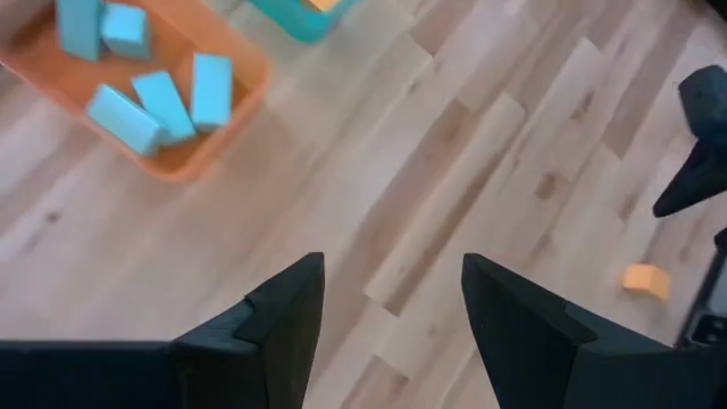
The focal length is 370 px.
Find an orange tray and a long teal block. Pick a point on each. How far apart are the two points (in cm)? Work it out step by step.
Orange tray: at (190, 30), depth ≈ 33.2 cm
Long teal block: at (115, 111), depth ≈ 29.3 cm
Gap across the image ≈ 9.4 cm
Depth gap = 33.2 - 29.3 = 3.9 cm
Straight-line distance = √(gap across the image² + depth gap²) = √(9.4² + 3.9²) = 10.2 cm
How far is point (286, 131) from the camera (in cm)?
35.3
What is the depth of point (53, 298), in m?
0.290
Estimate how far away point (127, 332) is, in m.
0.301
